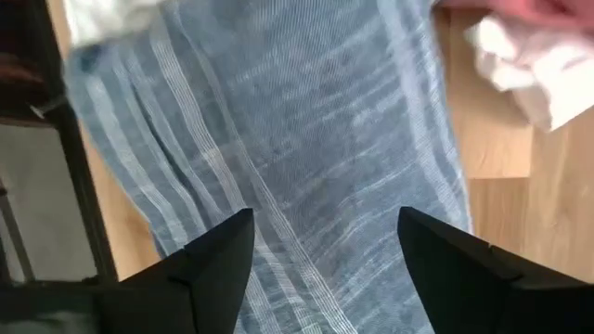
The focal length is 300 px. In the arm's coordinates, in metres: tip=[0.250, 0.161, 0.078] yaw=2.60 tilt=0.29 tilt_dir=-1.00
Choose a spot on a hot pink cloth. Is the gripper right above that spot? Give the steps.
Hot pink cloth: at (545, 17)
Spot straight below the gripper: (357, 164)
Gap right in the picture ≈ 0.086 m
Gap up in the picture ≈ 0.081 m
Picture right, in the arm's axes = (cos(yaw), sin(yaw)) = (cos(2.60), sin(2.60)) = (-0.857, 0.516)
Picture up, in the arm's axes = (-sin(yaw), cos(yaw)) = (-0.516, -0.857)
Move = gap right · picture right + gap up · picture up = 0.086 · (-0.857, 0.516) + 0.081 · (-0.516, -0.857) = (-0.115, -0.025) m
Goal = tip + move = (0.250, 0.161) + (-0.115, -0.025) = (0.135, 0.136) m
Distance to move = √((-0.115)² + (-0.025)²) = 0.118 m
Lined up (within 0.02 m)? 0.118 ≥ 0.02, so no
